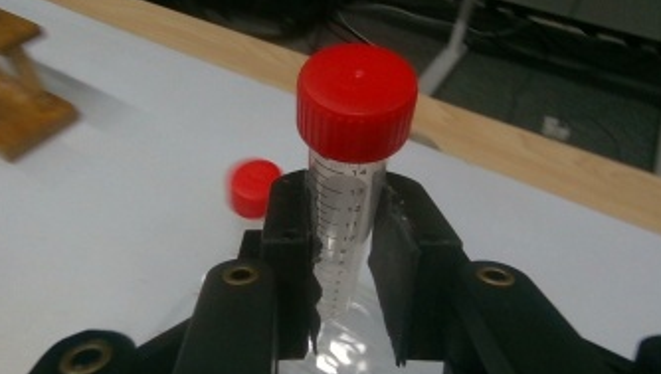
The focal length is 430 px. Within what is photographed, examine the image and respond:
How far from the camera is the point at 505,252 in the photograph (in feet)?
0.980

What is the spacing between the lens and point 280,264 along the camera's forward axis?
0.246 ft

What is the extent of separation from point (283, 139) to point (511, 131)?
219 mm

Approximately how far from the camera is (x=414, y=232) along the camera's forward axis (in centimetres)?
7.7

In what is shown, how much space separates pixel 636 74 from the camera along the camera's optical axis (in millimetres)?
1646

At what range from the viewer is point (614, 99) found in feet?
5.057

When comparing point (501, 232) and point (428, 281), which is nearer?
point (428, 281)

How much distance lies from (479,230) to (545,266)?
0.150 ft

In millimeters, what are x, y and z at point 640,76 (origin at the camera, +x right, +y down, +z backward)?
(1120, -402, -1633)

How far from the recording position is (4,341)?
22.5 centimetres

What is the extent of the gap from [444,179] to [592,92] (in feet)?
4.959

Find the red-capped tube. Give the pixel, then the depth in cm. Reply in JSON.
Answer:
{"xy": [347, 187], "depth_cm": 7.9}

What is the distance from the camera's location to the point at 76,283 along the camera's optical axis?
0.252 m

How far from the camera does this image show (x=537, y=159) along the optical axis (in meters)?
0.396

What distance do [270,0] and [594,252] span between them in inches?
56.19

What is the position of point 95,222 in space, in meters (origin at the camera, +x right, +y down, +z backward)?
(-0.162, 0.025, -0.284)

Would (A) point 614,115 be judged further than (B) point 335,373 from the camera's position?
Yes
